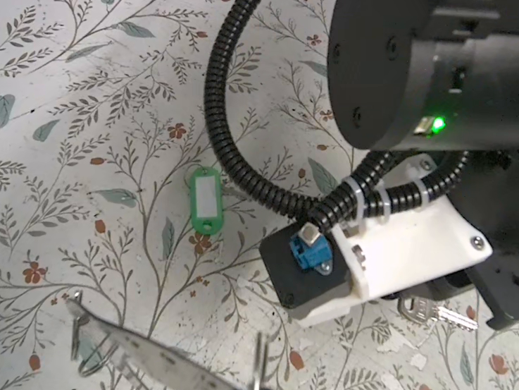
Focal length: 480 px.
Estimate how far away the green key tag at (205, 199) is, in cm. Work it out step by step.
Physical size ≈ 4.7 cm
Edges: (204, 167), (208, 236)
Size in the image = √((208 − 204)² + (236 − 167)²) = 69 px
Distance from the camera = focal length × physical size / size in the image = 480 × 4.7 / 69 = 32.7 cm
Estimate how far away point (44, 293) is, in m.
0.29
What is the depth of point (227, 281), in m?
0.31
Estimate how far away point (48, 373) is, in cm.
26.9
